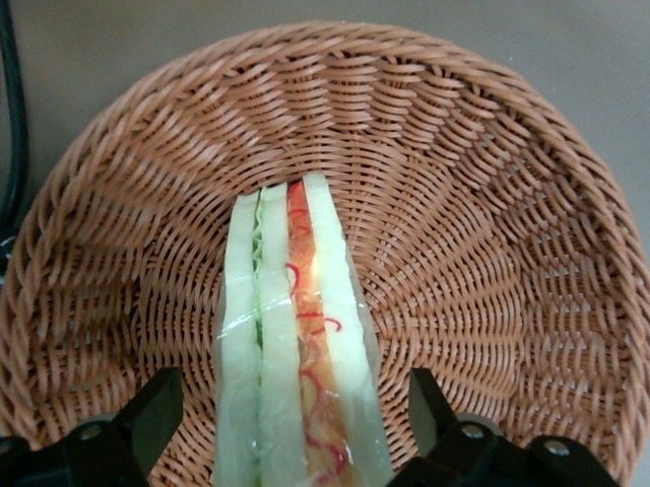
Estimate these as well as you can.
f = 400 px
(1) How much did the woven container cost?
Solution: Can't tell from the photo.
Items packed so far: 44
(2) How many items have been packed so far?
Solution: 44 items
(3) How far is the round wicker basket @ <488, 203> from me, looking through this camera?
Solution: 8.7 inches, roughly.
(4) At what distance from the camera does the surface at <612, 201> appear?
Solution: The surface at <612, 201> sits about 7.2 inches away.
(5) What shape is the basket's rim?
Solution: The basket's rim is round.
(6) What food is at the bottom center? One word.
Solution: Sandwich
